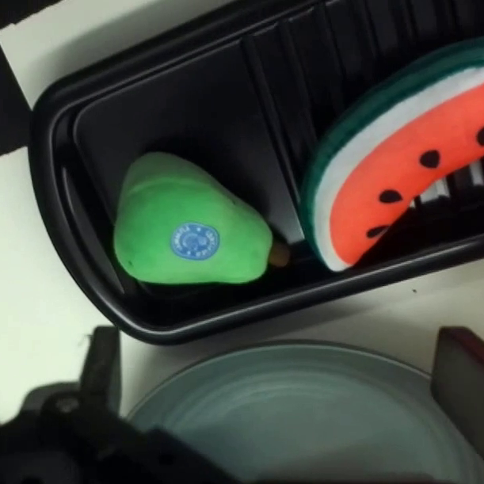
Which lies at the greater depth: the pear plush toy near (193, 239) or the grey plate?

The grey plate.

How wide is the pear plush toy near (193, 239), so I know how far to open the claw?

Approx. 7.2cm.

